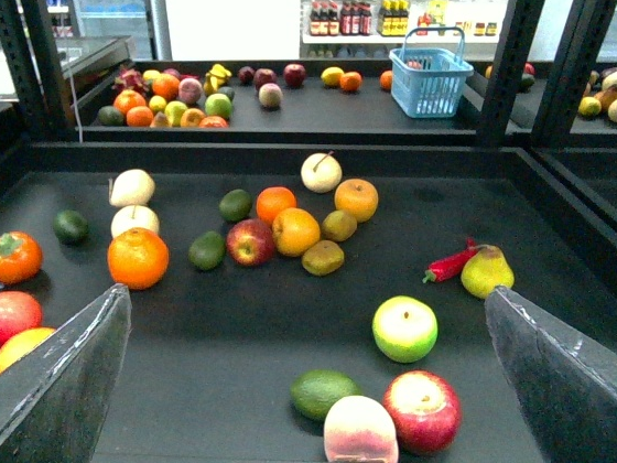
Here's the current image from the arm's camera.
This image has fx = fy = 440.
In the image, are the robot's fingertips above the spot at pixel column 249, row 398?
yes
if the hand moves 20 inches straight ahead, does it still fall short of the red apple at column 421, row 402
no
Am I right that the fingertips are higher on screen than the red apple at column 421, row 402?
yes
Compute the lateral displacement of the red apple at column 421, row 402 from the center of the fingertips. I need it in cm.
15.3 centimetres to the right
